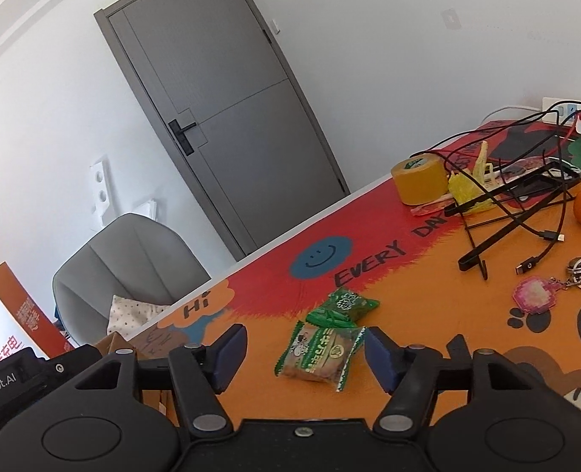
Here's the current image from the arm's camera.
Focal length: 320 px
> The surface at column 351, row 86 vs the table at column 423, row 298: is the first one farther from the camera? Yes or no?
Yes.
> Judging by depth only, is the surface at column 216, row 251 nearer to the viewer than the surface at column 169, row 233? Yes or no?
No.
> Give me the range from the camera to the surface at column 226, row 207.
1.9 m.
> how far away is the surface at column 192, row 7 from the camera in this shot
1.4 m.
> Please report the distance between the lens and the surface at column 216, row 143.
1.7 m.
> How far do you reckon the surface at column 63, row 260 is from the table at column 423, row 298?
2.1 m.
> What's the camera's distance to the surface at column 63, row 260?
1.6 m.
